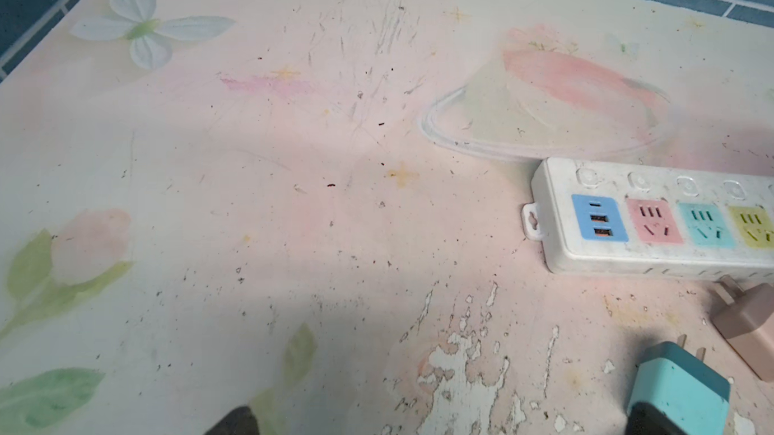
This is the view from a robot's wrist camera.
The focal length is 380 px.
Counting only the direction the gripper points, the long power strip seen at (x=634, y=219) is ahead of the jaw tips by 0.168 metres.
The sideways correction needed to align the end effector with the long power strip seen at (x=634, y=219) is 0.137 metres right.
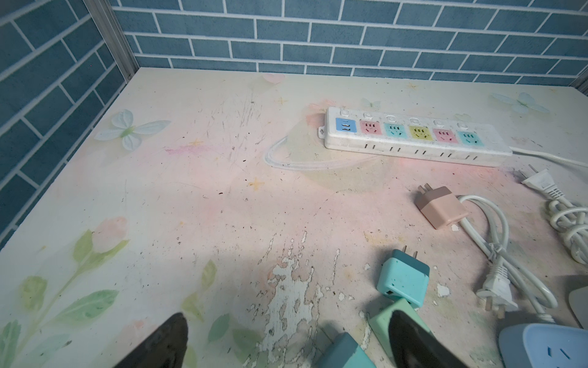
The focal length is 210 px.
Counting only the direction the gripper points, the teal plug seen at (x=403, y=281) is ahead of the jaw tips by 0.089 metres.
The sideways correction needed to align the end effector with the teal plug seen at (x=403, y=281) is 0.119 metres right.
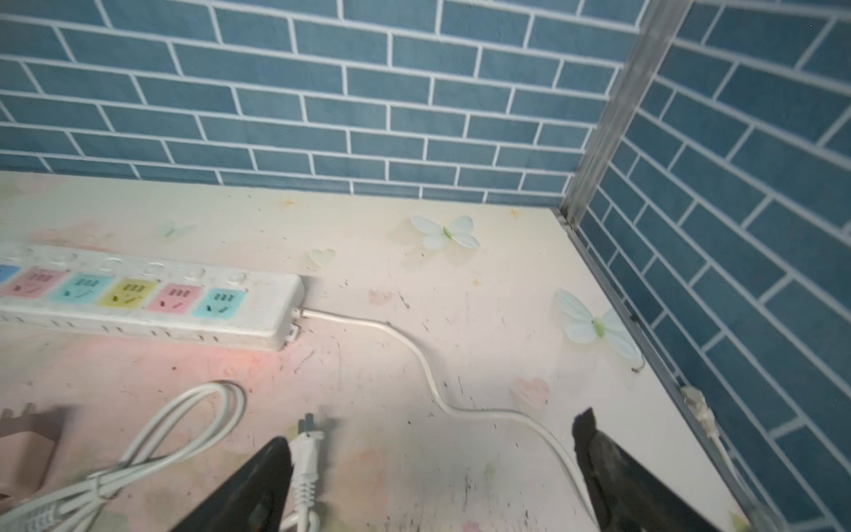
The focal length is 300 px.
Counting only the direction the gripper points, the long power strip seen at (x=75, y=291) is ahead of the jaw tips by 0.183 metres.
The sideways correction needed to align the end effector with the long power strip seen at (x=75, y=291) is 0.341 metres left.
